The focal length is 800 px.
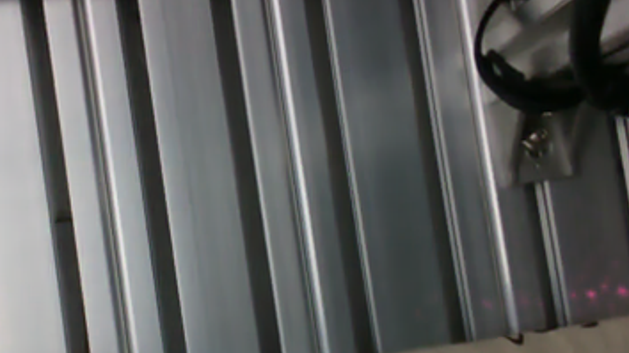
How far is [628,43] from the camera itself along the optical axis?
262mm

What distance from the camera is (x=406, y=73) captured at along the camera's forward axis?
353 millimetres

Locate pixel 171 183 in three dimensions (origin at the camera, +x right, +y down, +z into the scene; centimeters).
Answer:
(-6.0, 0.3, 33.4)

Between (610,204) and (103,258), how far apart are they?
0.21m

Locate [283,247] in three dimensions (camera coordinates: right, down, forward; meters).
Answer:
(-0.013, 0.030, 0.338)

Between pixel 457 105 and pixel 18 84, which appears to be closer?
pixel 18 84

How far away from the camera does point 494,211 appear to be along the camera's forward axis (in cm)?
35.2

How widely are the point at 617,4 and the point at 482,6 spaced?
0.370 feet

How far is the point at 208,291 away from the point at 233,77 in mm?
92

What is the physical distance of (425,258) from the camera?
346 millimetres

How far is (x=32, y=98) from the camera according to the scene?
330 millimetres

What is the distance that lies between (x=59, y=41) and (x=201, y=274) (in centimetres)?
11.5

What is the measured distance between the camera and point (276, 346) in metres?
0.33

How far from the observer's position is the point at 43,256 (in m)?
0.32

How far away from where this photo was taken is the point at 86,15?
33.7cm

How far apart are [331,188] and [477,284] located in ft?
0.24

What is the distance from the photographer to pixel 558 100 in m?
0.32

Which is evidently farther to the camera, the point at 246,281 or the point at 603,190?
the point at 603,190

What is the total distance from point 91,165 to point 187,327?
79 millimetres

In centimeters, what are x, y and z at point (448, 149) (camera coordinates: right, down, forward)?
(5.6, -1.1, 35.2)
